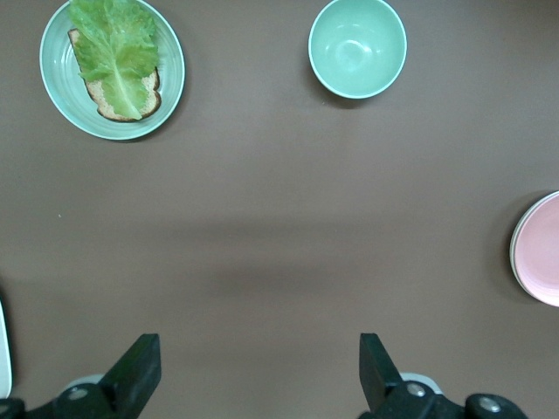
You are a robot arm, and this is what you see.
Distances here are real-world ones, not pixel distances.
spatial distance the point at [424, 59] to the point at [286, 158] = 25.7 cm
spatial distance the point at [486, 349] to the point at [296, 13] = 64.4 cm
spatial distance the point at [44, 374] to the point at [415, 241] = 66.4 cm
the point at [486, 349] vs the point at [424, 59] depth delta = 8.7 cm
